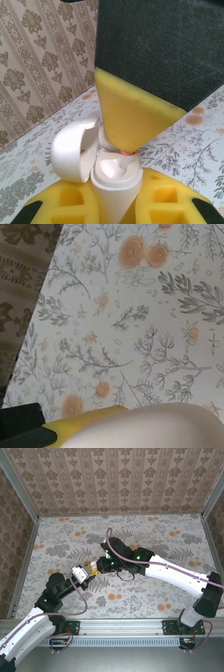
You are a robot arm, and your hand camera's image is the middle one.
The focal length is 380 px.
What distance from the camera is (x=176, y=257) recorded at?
410 mm

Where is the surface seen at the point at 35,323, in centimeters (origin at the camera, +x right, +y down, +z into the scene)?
(-10.3, -1.5, 56.7)

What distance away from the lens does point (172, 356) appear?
1.278ft

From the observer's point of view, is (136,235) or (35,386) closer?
(136,235)

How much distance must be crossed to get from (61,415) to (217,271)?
10.39 inches

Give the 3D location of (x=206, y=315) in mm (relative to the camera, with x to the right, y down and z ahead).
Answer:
(92, -20, 370)

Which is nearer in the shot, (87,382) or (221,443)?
(221,443)

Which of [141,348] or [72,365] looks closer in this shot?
[141,348]

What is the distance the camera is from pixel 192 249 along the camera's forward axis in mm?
398

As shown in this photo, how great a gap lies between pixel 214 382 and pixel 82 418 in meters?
0.26

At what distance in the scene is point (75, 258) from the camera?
1.743ft

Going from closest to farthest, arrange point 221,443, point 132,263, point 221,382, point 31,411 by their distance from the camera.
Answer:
point 221,443
point 31,411
point 221,382
point 132,263

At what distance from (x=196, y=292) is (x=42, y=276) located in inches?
13.29

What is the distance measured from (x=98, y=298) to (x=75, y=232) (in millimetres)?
111

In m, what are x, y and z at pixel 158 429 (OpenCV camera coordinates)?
(0.010, 0.020, 0.081)

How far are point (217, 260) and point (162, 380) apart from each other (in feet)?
0.44

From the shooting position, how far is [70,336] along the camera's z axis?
0.51 meters

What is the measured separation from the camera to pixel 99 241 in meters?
0.50

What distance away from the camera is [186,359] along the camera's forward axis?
14.83 inches

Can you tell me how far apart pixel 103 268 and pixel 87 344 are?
0.312 ft

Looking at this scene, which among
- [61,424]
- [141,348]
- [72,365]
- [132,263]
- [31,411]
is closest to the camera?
[61,424]

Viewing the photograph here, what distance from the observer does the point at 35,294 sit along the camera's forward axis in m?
0.66

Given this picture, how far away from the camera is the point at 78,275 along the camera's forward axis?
520 mm
